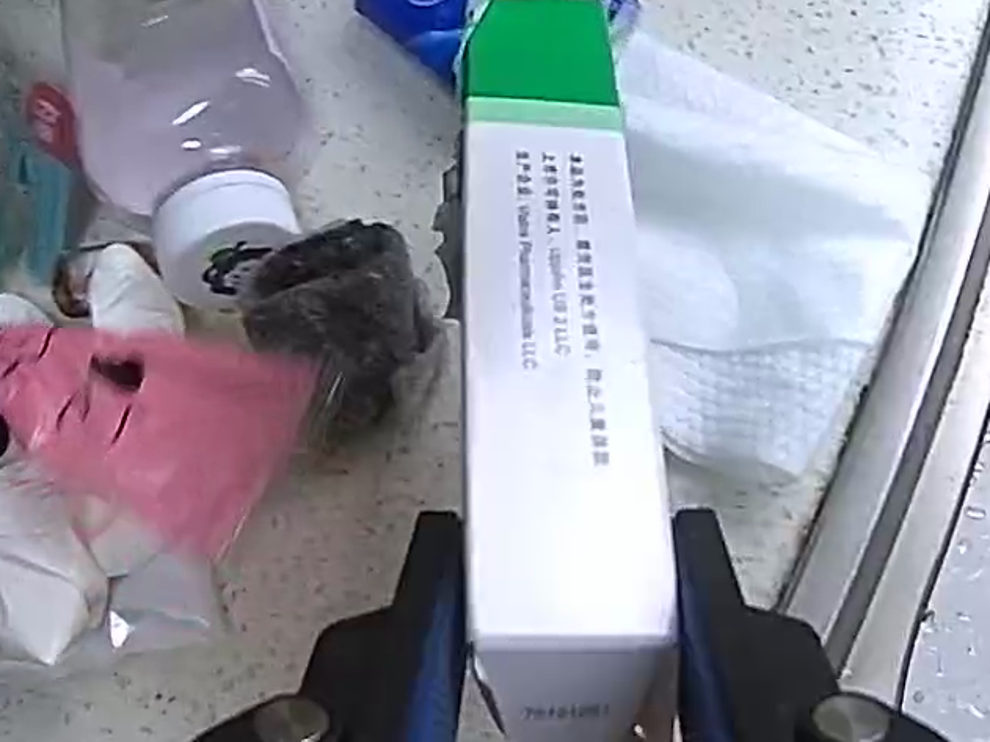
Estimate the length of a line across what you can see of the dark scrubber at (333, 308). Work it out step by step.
Real size ≈ 5.1 cm
Endpoints: (301, 235), (384, 422)
Size in the image = sqrt((384 - 301)^2 + (422 - 235)^2) = 205 px
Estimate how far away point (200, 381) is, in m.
0.219
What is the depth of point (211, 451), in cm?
21.6
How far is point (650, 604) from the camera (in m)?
0.104
